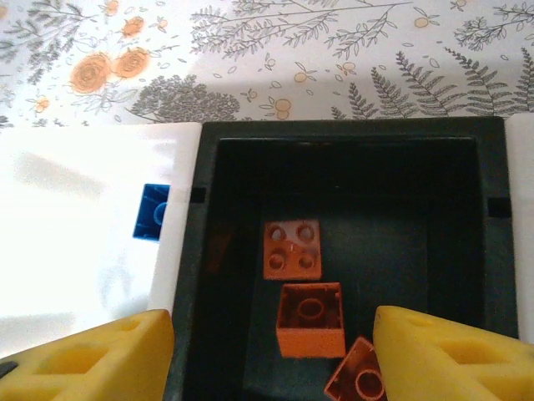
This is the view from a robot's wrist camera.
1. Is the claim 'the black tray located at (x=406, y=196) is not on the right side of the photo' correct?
No.
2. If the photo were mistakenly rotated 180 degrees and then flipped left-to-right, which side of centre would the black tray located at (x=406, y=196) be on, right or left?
Right.
